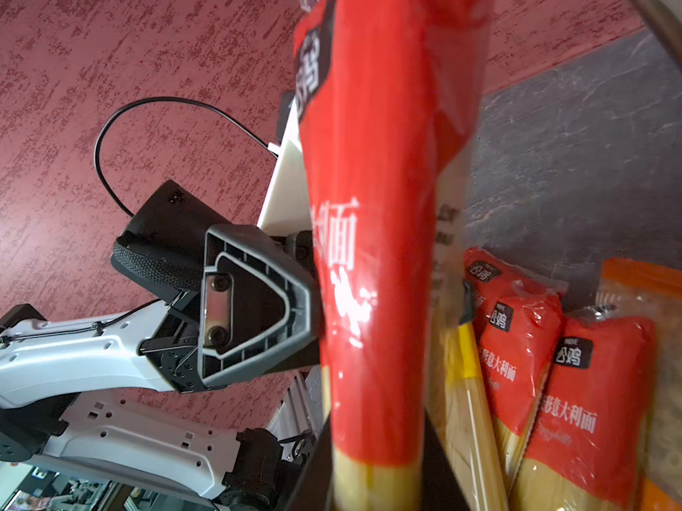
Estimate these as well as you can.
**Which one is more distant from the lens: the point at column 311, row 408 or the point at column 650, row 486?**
The point at column 311, row 408.

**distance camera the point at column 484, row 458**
Approximately 24.9 cm.

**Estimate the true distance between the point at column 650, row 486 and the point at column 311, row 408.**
Approximately 56.7 cm.

